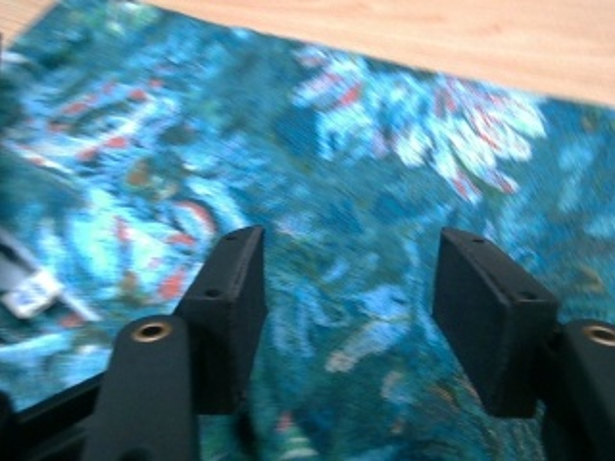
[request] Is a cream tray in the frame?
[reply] No.
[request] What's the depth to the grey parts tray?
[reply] This photo doesn't show any grey parts tray.
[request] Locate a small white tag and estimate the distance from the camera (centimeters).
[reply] column 27, row 292, 14.9 cm
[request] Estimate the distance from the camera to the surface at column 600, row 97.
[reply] ~18.4 cm.
